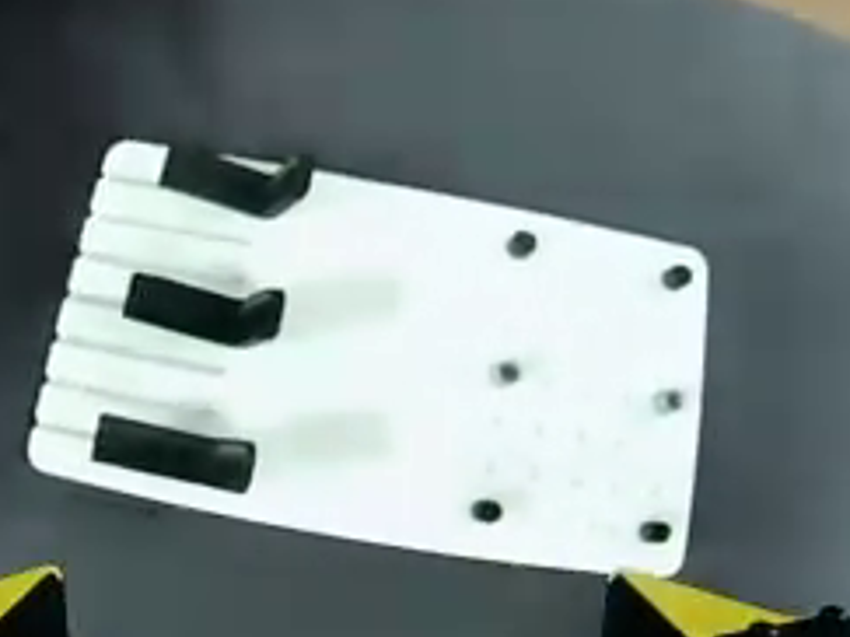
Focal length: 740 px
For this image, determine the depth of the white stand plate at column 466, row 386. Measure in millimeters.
About 321 millimeters

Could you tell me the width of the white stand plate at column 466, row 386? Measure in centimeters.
About 15.9 centimeters

